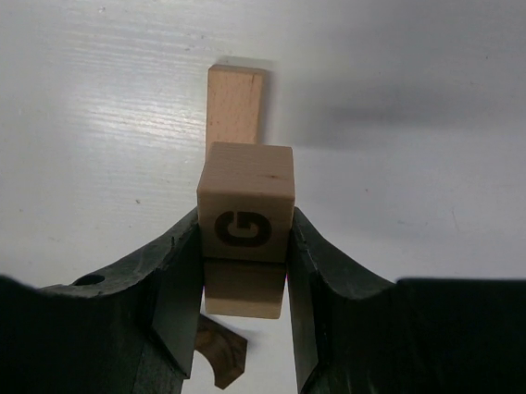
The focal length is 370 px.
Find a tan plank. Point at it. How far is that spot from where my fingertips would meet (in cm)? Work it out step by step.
Where the fingertips would meet: pixel (247, 215), depth ~ 14.9 cm
Tan plank: pixel (234, 109), depth ~ 20.2 cm
Ahead = object depth - fingertip depth = 20.2 - 14.9 = 5.3 cm
Right of the fingertips ~ -0.9 cm
Down from the fingertips ~ -5.2 cm
Total distance = sqrt(ahead**2 + right**2 + down**2) = sqrt(5.3**2 + (-0.9)**2 + (-5.2)**2) = 7.5 cm
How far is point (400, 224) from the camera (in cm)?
24.5
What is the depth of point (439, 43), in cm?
19.5
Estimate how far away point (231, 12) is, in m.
0.194
